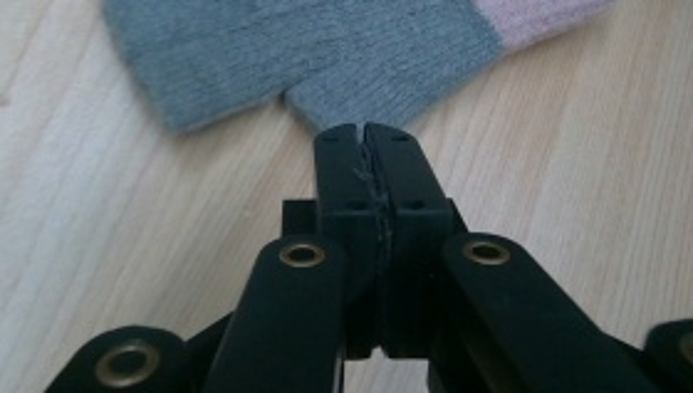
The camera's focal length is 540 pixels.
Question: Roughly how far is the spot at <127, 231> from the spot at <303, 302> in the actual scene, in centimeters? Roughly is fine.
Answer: approx 9 centimeters

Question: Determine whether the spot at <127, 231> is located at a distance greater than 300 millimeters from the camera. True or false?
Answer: false

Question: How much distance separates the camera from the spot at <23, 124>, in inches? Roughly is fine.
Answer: The spot at <23, 124> sits about 6 inches away.

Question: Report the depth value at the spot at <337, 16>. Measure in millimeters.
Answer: The camera is 161 millimeters from the spot at <337, 16>.

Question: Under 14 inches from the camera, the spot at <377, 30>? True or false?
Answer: true

